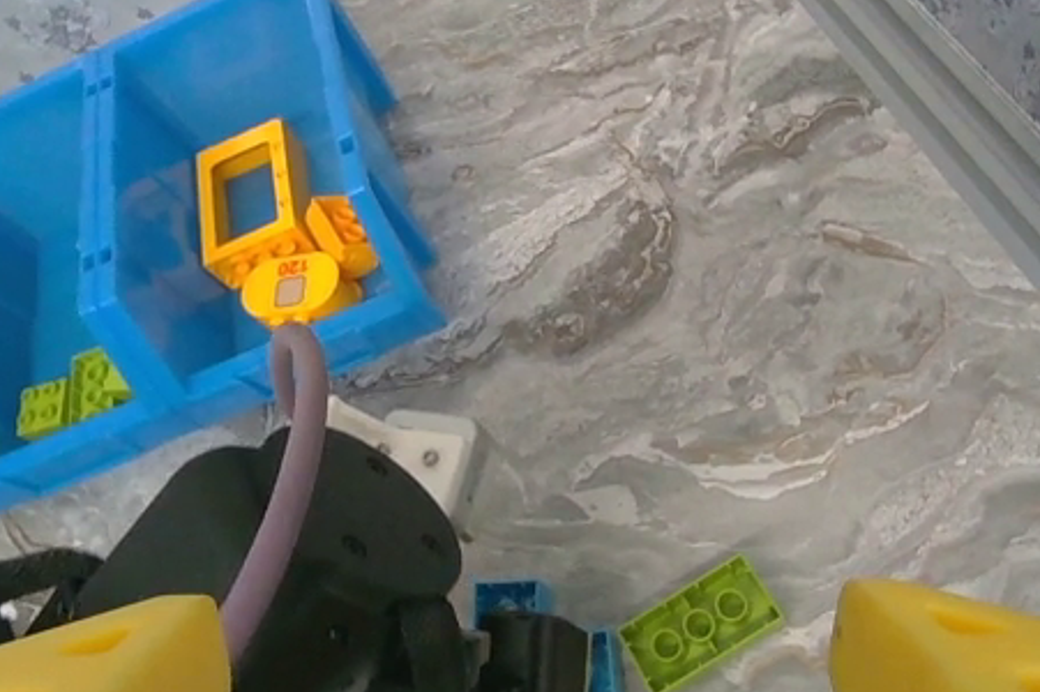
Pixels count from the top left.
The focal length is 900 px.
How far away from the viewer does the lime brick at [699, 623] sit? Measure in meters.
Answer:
0.387 meters
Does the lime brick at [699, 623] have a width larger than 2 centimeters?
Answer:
Yes
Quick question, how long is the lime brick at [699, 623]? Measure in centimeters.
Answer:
6.3 centimeters
